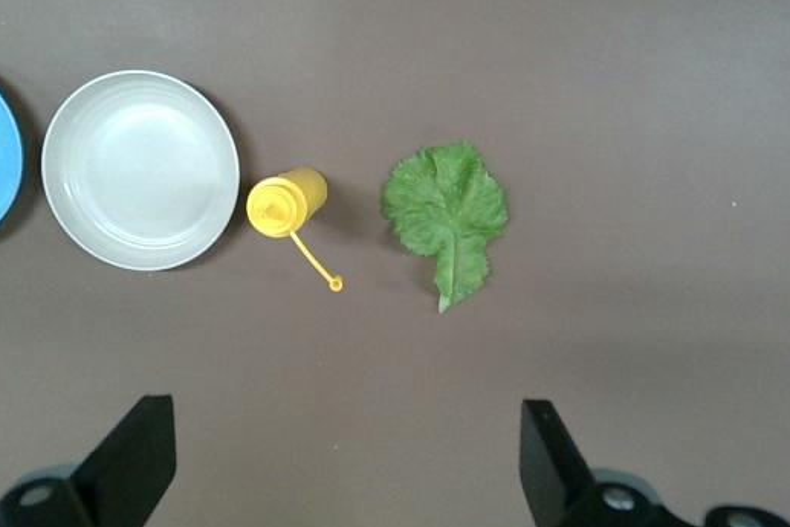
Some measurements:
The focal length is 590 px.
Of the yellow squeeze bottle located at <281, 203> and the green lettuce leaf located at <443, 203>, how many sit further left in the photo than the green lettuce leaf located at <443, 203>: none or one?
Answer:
One.
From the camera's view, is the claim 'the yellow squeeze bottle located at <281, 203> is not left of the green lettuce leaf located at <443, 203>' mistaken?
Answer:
Yes.
